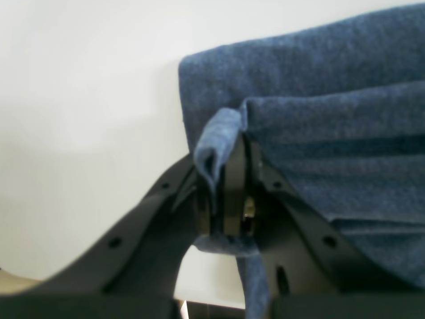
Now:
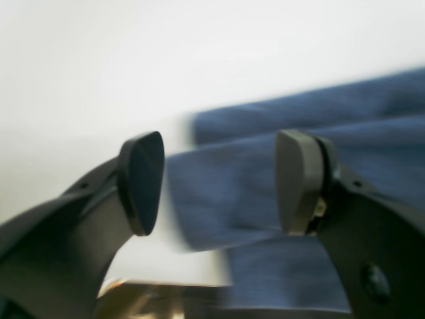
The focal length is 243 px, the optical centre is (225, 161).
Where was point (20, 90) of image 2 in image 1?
out of view
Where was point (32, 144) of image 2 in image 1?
[4, 125]
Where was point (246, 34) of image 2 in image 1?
out of view
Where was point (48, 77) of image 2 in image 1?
[21, 36]
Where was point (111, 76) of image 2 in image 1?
[104, 35]
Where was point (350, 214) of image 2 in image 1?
on the gripper
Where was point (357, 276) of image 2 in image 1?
on the gripper
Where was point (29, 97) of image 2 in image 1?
out of view
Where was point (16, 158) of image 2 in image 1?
out of view
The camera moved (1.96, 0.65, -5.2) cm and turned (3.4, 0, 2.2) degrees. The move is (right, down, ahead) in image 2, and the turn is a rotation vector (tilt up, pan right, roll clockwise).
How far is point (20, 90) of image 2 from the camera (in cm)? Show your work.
In image 1: out of view, so can't triangulate
Estimated depth: about 23.6 cm
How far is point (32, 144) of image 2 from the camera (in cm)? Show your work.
In image 1: (4, 125)
Lens distortion: small
With the camera's turn undone = (4, 125) rotated by (-3.4, 0, -2.2) degrees = (4, 148)
Parallax in x = 4 - 32 = -28 px
Pixels from centre = 4 - 225 = -221 px
Depth = (focal length * move right - pixels from centre * move ahead) / parallax = (243 * 1.96 - (-221) * (-5.2)) / (-28) = (476.28 - 1149.2) / (-28) = -672.92 / (-28) = 24.0 cm
